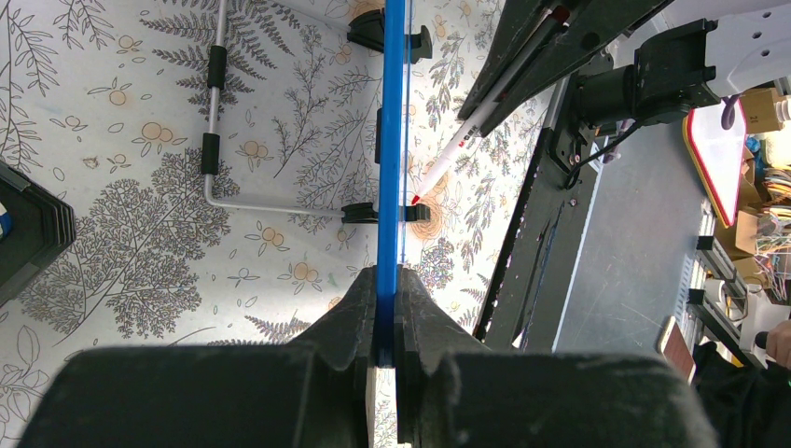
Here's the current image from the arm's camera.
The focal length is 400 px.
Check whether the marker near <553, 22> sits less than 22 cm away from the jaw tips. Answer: yes
